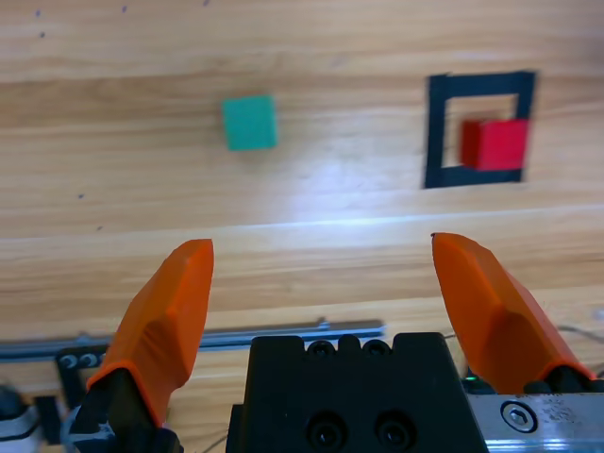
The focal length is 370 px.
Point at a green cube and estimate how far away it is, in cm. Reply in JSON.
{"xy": [249, 121], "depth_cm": 29.5}
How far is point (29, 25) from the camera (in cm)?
30.3
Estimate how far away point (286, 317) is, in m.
0.395
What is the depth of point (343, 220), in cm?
36.6
